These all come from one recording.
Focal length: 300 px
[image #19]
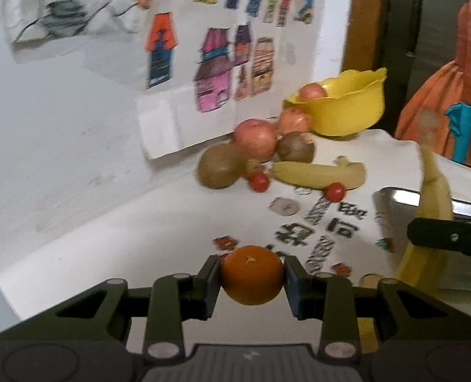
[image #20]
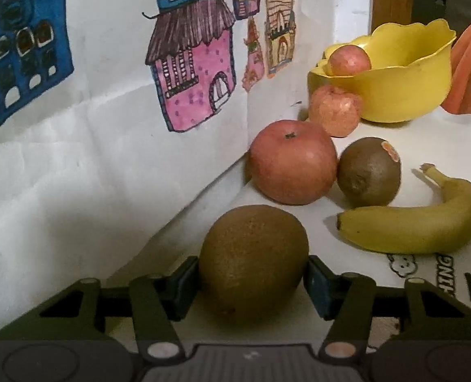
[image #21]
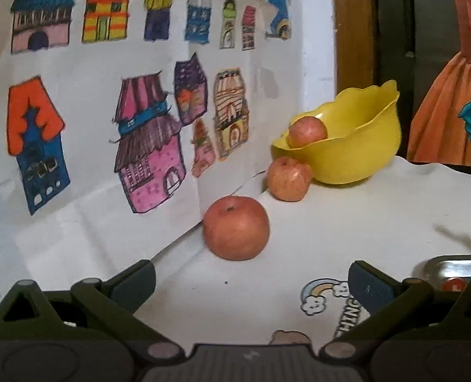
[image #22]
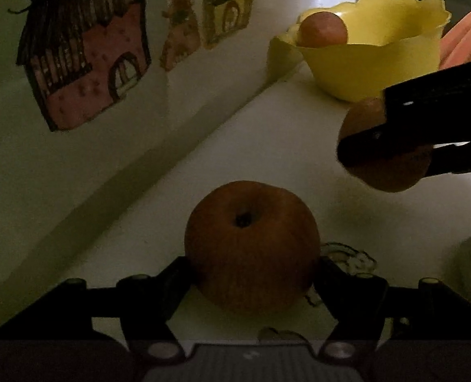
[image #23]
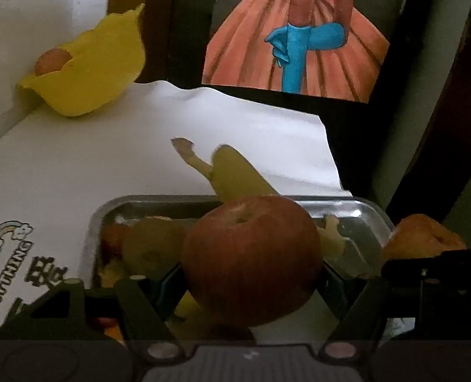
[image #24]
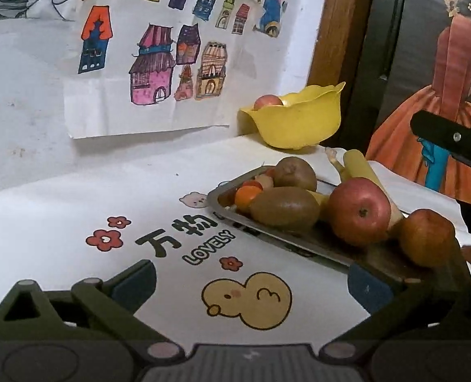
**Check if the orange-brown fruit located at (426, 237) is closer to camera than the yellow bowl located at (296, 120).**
yes

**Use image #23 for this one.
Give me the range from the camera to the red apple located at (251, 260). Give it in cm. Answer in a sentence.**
From the look of it, the red apple located at (251, 260) is 11.4 cm from the camera.

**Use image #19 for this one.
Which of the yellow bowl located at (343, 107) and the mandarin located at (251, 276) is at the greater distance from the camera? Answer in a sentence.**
Of the yellow bowl located at (343, 107) and the mandarin located at (251, 276), the more remote from the camera is the yellow bowl.

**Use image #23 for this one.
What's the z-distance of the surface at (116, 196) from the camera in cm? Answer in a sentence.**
The distance from the camera to the surface at (116, 196) is 29.5 cm.

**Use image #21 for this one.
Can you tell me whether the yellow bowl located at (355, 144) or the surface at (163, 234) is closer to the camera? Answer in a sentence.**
Weighing the yellow bowl located at (355, 144) against the surface at (163, 234) for camera distance, the nearer is the surface at (163, 234).

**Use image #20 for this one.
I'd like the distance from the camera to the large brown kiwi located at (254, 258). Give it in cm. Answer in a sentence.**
The large brown kiwi located at (254, 258) has a depth from the camera of 13.2 cm.

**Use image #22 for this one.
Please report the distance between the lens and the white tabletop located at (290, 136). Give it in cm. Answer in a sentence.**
The white tabletop located at (290, 136) appears at a camera distance of 27.8 cm.

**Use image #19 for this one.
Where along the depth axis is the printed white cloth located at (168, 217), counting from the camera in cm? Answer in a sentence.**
Seen from the camera, the printed white cloth located at (168, 217) lies at a depth of 29.8 cm.

